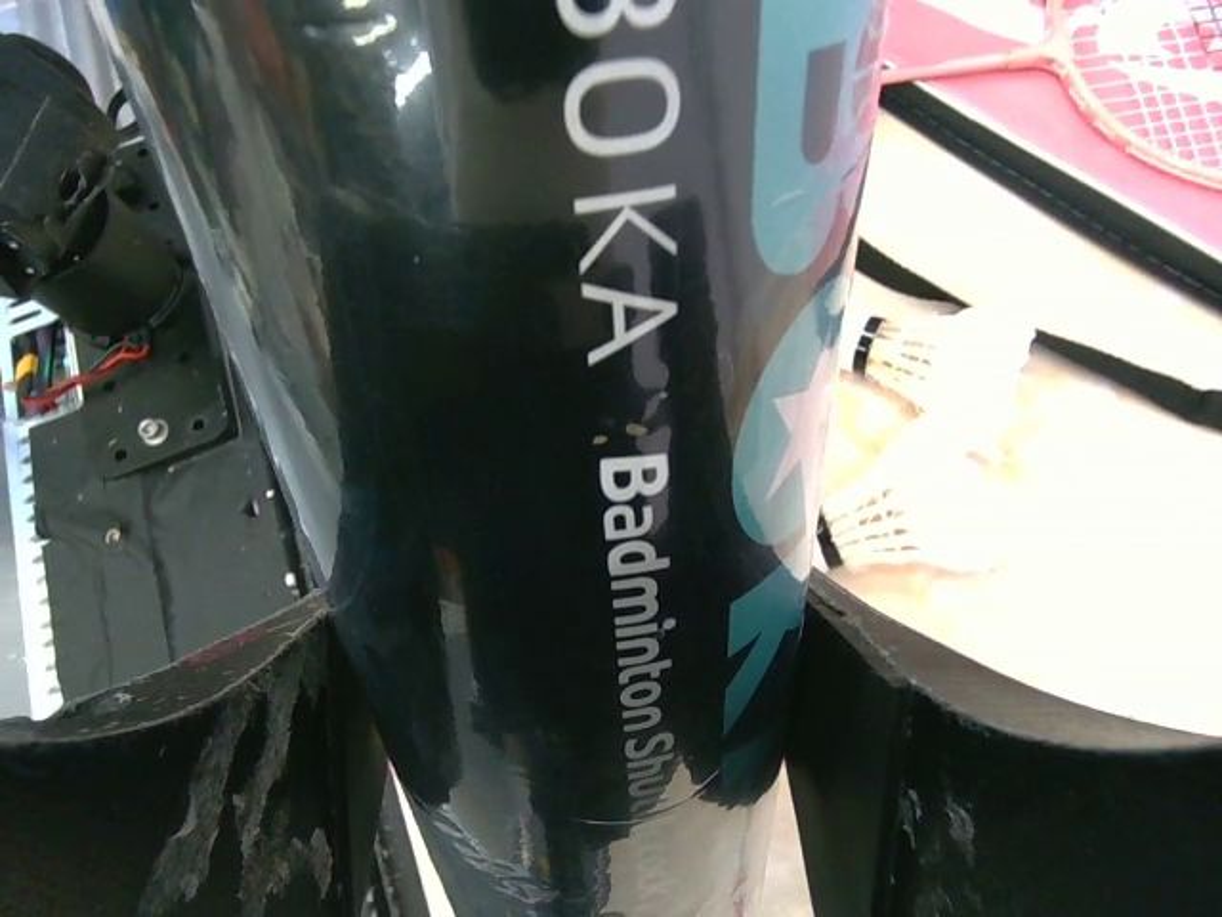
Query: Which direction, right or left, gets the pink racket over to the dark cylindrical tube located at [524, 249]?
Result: left
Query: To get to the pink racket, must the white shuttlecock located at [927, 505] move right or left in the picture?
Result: right
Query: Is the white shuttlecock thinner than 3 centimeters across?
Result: No
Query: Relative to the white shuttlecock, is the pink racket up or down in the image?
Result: up
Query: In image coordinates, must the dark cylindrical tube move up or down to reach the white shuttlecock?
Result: down
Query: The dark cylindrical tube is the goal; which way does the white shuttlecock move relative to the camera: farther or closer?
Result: closer
